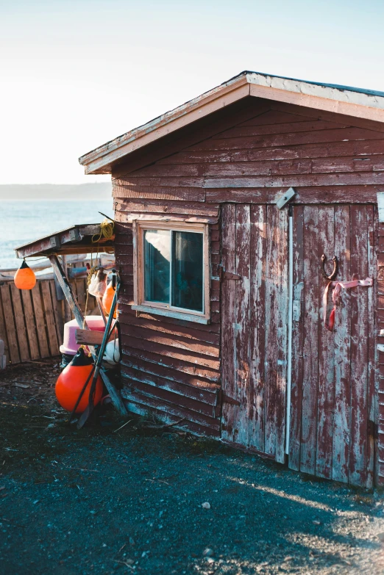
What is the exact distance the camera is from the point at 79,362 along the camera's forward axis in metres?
7.75

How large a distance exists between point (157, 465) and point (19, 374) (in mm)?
4660

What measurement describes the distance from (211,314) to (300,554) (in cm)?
280

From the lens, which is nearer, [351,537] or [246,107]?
[351,537]

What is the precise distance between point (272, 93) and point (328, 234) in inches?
57.7

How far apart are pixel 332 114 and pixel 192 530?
13.1 feet

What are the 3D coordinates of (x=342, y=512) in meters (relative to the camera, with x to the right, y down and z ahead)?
(1.37, 2.05, 5.03)

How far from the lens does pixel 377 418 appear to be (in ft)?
17.0

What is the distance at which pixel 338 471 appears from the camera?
5.50 metres

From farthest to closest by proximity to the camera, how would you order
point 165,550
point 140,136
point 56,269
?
point 56,269, point 140,136, point 165,550

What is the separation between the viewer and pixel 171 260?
6801 millimetres

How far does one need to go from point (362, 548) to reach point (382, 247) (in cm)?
256

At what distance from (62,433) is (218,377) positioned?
7.19 feet

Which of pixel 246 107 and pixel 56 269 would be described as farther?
pixel 56 269

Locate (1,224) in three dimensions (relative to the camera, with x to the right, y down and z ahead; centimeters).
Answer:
(-2094, -694, 6069)

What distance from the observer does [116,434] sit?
7.01 meters

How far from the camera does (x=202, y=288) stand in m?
6.59

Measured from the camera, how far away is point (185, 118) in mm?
6066

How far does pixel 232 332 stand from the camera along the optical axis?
6.31m

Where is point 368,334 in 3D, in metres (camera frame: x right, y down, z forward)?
(1.66, 0.44, 5.18)

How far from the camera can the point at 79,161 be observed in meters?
7.27

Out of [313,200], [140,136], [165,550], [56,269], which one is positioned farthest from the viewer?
[56,269]

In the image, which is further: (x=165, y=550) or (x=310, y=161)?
(x=310, y=161)
